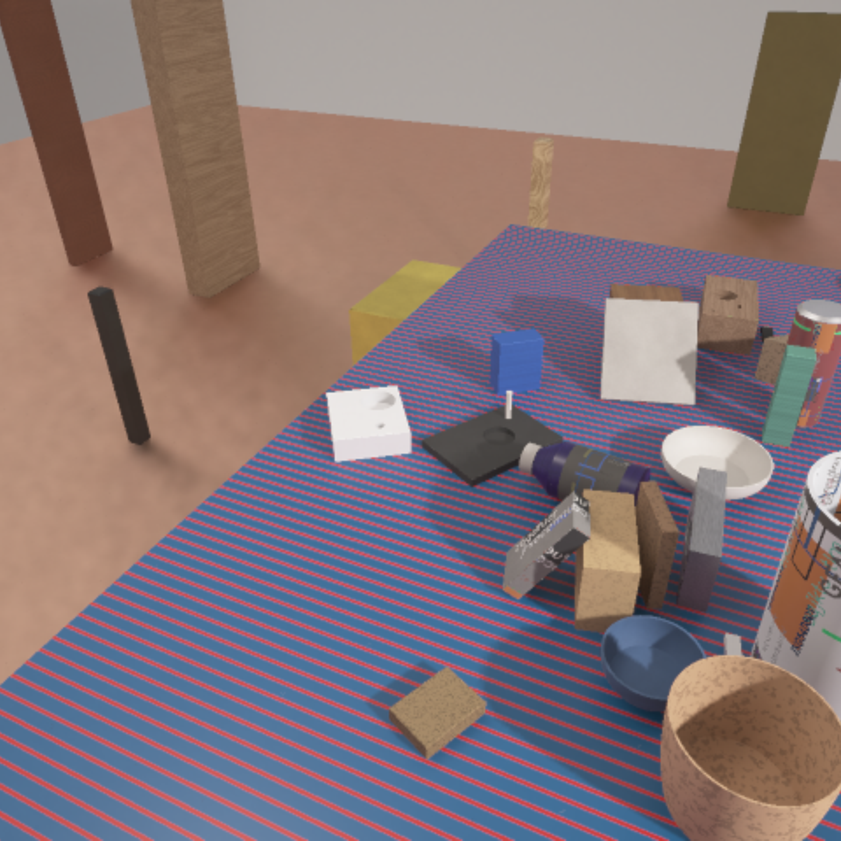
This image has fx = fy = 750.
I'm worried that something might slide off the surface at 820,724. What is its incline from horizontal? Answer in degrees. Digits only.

88

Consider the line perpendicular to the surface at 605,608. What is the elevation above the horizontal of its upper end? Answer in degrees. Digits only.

0

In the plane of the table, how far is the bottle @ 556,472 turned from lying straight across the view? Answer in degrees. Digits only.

33

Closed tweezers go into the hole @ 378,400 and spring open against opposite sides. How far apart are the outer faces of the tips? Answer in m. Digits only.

0.04

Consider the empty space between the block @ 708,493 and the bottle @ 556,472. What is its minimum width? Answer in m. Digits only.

0.04

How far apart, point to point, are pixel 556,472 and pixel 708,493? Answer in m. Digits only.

0.13

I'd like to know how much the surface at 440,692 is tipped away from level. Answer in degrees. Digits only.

0

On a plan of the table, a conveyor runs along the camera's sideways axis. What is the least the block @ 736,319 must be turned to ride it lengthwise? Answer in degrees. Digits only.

70

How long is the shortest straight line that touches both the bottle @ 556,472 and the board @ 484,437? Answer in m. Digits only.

0.02

